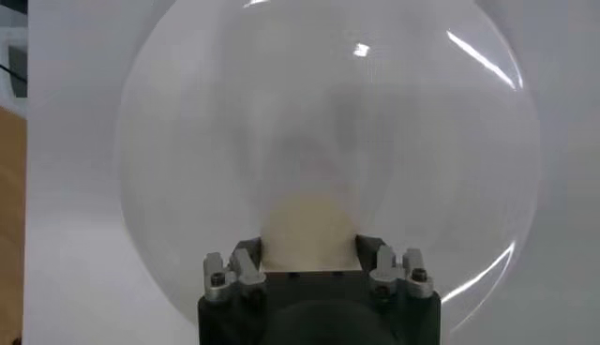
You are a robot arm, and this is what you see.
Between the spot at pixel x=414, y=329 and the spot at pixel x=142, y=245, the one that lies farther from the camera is the spot at pixel x=142, y=245.
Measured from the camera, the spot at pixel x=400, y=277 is 15.8 centimeters away.
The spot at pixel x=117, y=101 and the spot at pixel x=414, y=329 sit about 26.7 centimeters from each other.
